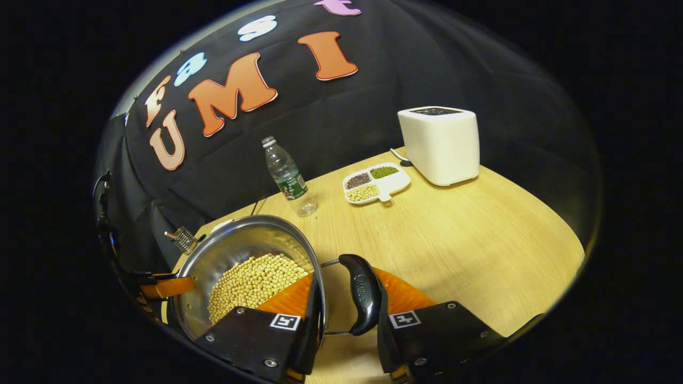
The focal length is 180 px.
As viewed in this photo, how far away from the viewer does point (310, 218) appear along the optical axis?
15.87 inches

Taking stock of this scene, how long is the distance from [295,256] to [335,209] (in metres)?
0.20

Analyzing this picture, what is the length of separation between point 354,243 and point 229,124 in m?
0.66

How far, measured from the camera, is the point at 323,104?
0.54 m

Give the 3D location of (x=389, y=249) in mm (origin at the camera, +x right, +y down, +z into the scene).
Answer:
(72, 94, 244)

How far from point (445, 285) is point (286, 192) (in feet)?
1.21

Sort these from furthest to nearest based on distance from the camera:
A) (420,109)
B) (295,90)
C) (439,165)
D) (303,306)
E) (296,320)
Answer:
(295,90) → (420,109) → (439,165) → (303,306) → (296,320)

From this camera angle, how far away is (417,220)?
0.899ft

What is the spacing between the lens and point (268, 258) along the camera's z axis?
0.23m

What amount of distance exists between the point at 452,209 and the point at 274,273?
0.31 m

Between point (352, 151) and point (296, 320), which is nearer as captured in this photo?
point (296, 320)

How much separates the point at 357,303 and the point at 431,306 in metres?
0.05

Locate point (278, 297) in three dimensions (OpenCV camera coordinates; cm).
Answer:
(-4.3, 7.8, 9.1)

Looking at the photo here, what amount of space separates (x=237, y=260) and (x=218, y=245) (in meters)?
0.04

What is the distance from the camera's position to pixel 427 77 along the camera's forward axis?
1.553 ft

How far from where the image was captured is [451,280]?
6.16 inches

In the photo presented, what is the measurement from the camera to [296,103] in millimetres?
523

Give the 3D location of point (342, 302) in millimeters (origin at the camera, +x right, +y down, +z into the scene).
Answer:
(0, 158, 183)

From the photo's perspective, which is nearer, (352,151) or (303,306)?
(303,306)

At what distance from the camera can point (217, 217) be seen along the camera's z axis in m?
0.73

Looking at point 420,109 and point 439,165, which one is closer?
point 439,165

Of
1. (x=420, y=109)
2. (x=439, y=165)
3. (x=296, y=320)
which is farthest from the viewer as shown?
(x=420, y=109)

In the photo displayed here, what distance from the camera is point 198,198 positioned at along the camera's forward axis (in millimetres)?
652
